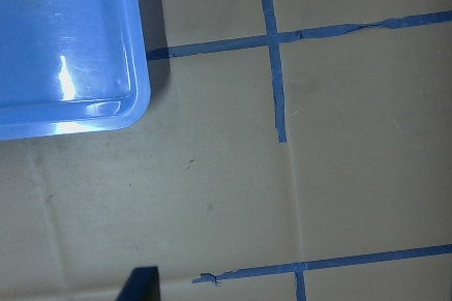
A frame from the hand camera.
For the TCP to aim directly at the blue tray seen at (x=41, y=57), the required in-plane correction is 22.5 centimeters to the left and 6.6 centimeters up.
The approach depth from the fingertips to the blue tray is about 30.1 centimeters.
